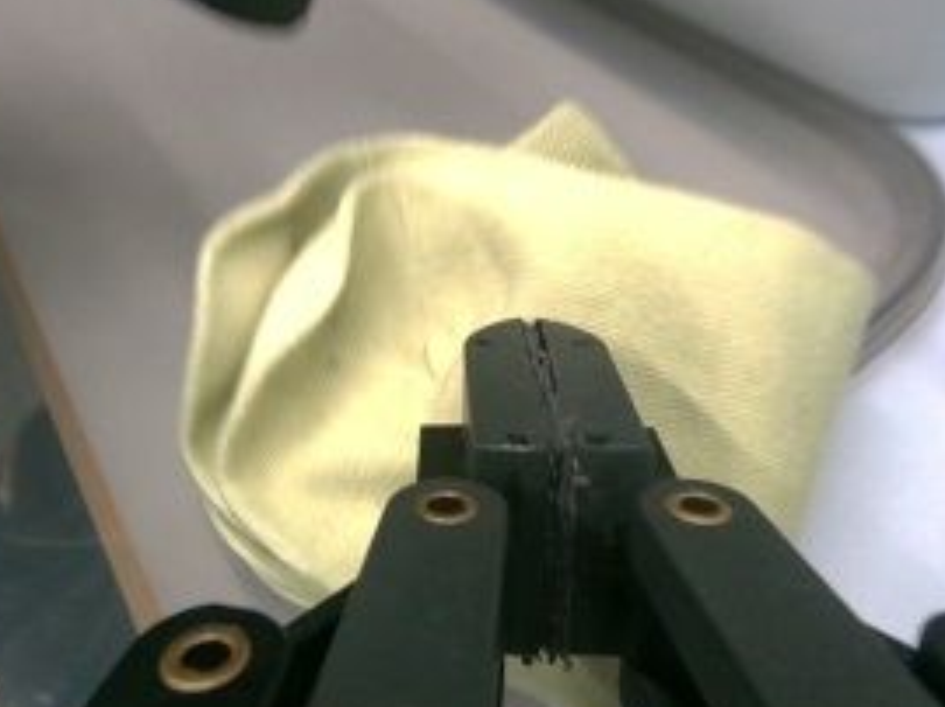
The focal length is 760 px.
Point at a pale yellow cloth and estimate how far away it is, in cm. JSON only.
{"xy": [425, 239], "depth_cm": 10.6}
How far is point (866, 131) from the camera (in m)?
0.159
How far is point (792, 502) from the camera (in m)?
0.087
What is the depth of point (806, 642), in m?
0.051
